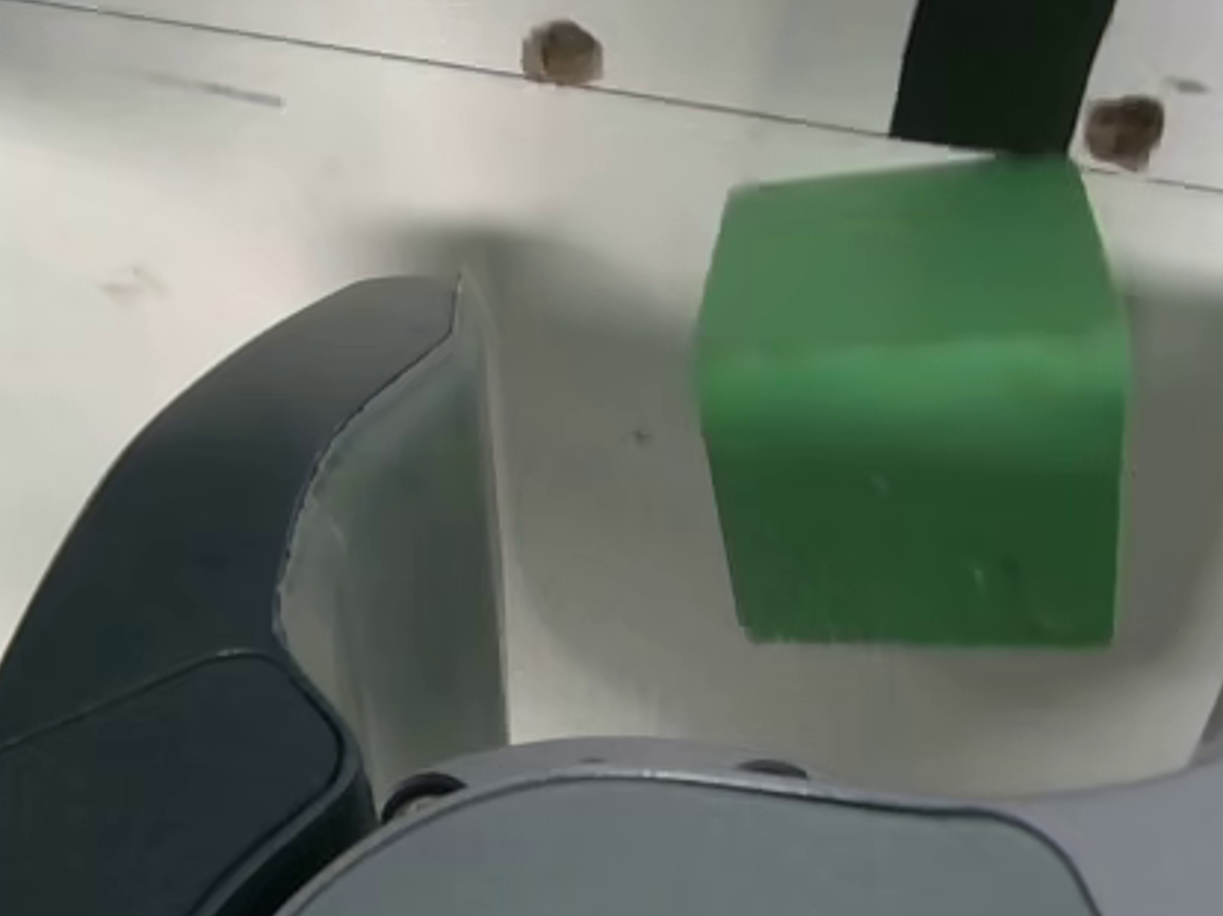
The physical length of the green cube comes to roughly 5 cm.
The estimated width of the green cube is 4 cm.
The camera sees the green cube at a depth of 11 cm.
